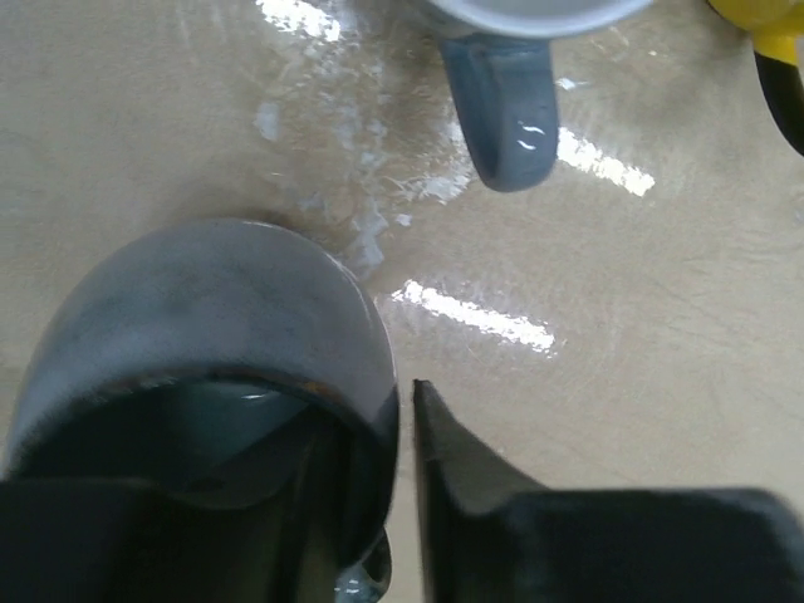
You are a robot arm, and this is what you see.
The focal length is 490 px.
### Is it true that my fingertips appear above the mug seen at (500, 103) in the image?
No.

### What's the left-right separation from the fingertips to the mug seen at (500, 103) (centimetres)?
Just about 2.6 cm right.

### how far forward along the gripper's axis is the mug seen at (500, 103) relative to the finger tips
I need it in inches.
Around 0.6 in forward.

